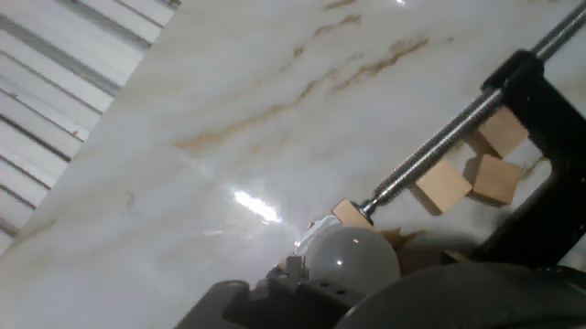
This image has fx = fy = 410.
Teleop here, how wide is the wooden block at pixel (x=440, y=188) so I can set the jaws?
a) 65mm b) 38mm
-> b) 38mm
